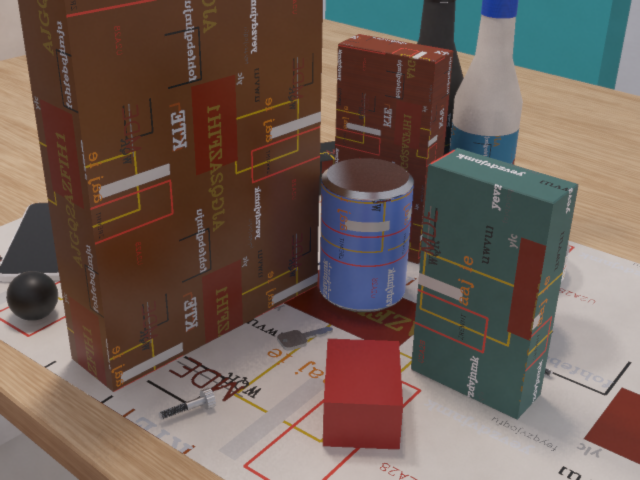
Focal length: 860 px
Prompt: will need to grip the block at (362, 394), how wide is it
I need it in centimeters. No need to be exact. Format: JSON
Response: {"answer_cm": 5}

Prompt: Which is bigger, really: the block at (362, 394) or the can at (364, 233)? Format: JSON
Response: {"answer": "can"}

Prompt: Would the can at (364, 233) make it through a 12 cm-wide passage? Format: JSON
Response: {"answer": true}

Prompt: Can you measure the can at (364, 233) to the block at (362, 394) (centimeters)? No need to be exact. Format: JSON
Response: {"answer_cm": 15}

Prompt: Would you mind estimating how wide the box at (490, 277) is (centimeters)? No need to be exact. Format: JSON
Response: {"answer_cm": 9}

Prompt: Estimate the true distance between the box at (490, 277) and the key at (300, 338). I need it in centimeters. No need to be exact. Format: JSON
Response: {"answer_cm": 17}

